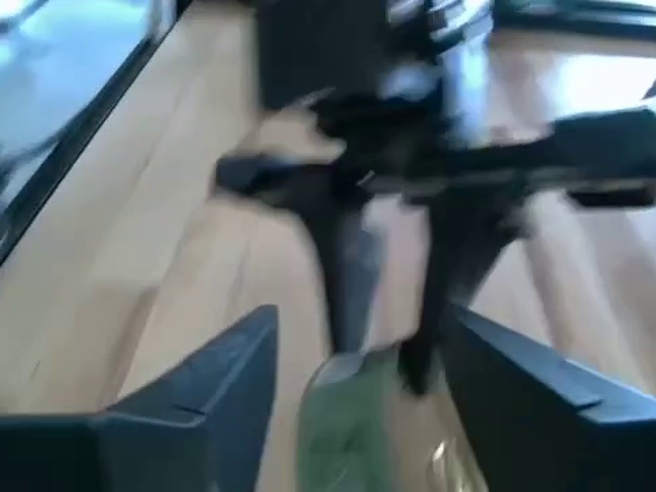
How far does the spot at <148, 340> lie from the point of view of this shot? Estimated at 22.6 cm.
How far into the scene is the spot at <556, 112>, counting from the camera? Its depth is about 41.0 cm.
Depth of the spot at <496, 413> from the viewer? I'd estimate 7.9 cm.
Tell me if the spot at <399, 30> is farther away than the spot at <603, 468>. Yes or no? yes
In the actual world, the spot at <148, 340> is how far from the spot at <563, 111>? Straight line: 40.3 cm.
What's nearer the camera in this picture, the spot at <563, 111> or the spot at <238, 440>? The nearer one is the spot at <238, 440>.
